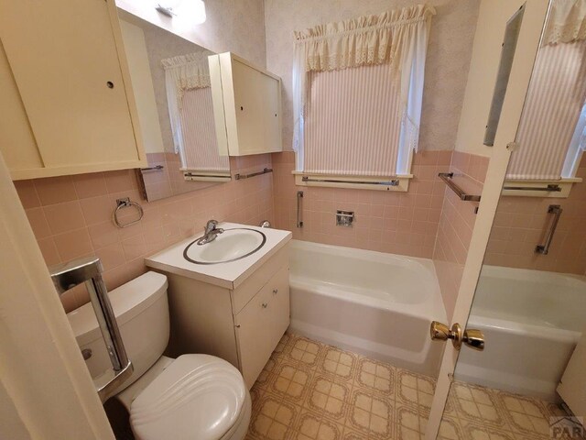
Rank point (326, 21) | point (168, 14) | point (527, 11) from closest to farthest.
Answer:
point (527, 11) → point (168, 14) → point (326, 21)

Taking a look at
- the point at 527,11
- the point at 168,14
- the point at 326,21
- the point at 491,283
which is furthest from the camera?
the point at 326,21

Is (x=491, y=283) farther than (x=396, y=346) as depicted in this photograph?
No

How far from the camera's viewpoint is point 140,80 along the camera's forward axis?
1051 millimetres

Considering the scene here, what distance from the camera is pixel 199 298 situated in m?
1.13

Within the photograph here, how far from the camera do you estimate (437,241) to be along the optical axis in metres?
1.88

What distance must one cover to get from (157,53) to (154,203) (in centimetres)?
71

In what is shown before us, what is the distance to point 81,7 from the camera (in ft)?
2.47

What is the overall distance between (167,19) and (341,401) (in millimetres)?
2199

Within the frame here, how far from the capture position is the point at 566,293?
106 centimetres

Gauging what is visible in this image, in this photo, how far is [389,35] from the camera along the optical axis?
5.26 ft

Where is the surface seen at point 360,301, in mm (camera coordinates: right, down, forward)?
(435, 524, 1543)

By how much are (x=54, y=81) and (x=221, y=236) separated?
0.98 m

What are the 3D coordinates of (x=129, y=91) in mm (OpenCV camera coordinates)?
(-618, -487, 903)

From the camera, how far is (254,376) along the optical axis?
1.32 metres

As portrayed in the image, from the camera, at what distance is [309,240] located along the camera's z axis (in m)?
2.37

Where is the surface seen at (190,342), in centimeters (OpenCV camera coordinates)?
(-54, 65, 127)

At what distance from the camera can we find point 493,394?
3.37 feet

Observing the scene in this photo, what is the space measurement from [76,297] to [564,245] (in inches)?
77.4

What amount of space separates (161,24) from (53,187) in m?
0.90

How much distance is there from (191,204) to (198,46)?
0.89 metres

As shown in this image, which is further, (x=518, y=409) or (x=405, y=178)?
(x=405, y=178)

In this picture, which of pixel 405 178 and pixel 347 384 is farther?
pixel 405 178
